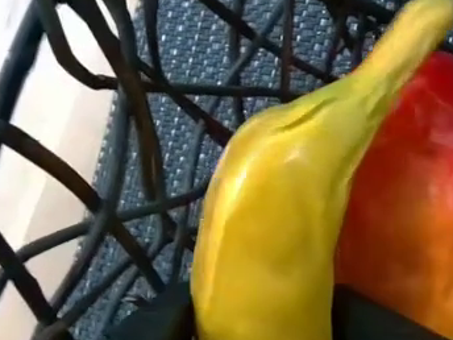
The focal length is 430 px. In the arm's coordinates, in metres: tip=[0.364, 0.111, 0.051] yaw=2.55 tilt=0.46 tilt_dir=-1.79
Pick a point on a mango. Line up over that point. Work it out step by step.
Mango: pixel (451, 239)
Where the gripper would land: (267, 303)
Gap right in the picture ~ 0.041 m
Gap up in the picture ~ 0.016 m
Picture right, in the arm's axes = (cos(yaw), sin(yaw)) = (cos(2.55), sin(2.55)) = (-0.830, 0.558)
Picture up, in the arm's axes = (-sin(yaw), cos(yaw)) = (-0.558, -0.830)
Move = gap right * picture right + gap up * picture up = 0.041 * (-0.830, 0.558) + 0.016 * (-0.558, -0.830) = (-0.043, 0.010) m
New position = tip + move = (0.364, 0.111) + (-0.043, 0.010) = (0.321, 0.121) m
Distance to move = sqrt((-0.043)**2 + 0.010**2) = 0.044 m
Lined up to begin with (within 0.02 m)? 0.044 >= 0.02, so no
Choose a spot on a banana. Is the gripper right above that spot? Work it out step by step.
Banana: pixel (264, 278)
Where the gripper would land: (267, 303)
Gap right in the picture ~ 0.002 m
Gap up in the picture ~ 0.007 m
Picture right, in the arm's axes = (cos(yaw), sin(yaw)) = (cos(2.55), sin(2.55)) = (-0.830, 0.558)
Picture up, in the arm's axes = (-sin(yaw), cos(yaw)) = (-0.558, -0.830)
Move = gap right * picture right + gap up * picture up = 0.002 * (-0.830, 0.558) + 0.007 * (-0.558, -0.830) = (-0.006, -0.005) m
New position = tip + move = (0.364, 0.111) + (-0.006, -0.005) = (0.358, 0.106) m
Distance to move = sqrt((-0.006)**2 + (-0.005)**2) = 0.008 m
Lined up (within 0.02 m)? 0.008 < 0.02, so yes
